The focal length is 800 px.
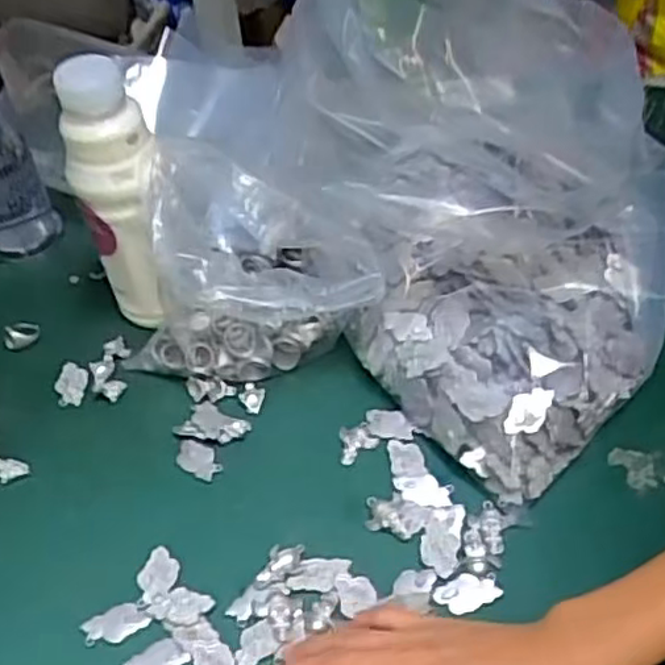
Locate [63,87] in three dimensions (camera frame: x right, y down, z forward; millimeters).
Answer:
(-163, -147, 515)

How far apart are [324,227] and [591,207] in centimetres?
19.2

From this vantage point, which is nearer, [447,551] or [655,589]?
[655,589]

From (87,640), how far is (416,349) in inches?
10.74

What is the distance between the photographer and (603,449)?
1.695ft

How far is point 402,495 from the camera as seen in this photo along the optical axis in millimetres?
507

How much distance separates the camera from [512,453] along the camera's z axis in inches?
19.20

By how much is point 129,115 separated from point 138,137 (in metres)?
0.015

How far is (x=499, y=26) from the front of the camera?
638mm

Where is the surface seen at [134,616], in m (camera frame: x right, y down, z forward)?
(-0.116, 0.167, 0.459)

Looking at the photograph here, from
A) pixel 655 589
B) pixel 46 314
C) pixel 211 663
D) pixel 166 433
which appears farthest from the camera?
pixel 46 314

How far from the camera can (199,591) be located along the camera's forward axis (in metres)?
0.466

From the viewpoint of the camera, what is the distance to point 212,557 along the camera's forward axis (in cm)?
48.2

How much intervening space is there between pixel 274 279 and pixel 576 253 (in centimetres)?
22.1

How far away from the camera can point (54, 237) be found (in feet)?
2.410

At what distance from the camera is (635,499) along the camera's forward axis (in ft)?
1.612

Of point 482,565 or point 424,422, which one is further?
point 424,422

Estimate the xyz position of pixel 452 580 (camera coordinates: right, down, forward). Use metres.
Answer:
(0.071, 0.146, 0.458)

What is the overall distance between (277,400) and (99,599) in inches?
7.09

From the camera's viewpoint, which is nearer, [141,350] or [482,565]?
[482,565]

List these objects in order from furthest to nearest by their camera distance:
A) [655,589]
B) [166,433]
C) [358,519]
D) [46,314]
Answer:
1. [46,314]
2. [166,433]
3. [358,519]
4. [655,589]

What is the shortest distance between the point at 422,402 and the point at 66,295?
1.045 ft

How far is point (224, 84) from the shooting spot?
74.1 cm
